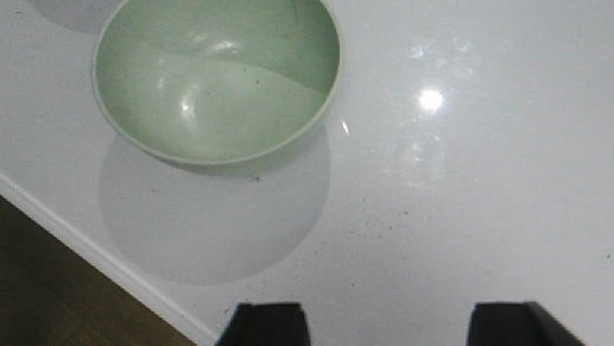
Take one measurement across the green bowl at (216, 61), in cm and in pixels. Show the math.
Real size ≈ 12.8 cm
Opposite edges: (94, 63), (339, 63)
Size in pixels = 339 - 94 = 245 px
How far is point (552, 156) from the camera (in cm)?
36.4
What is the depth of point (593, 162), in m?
0.36
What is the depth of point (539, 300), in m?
0.33
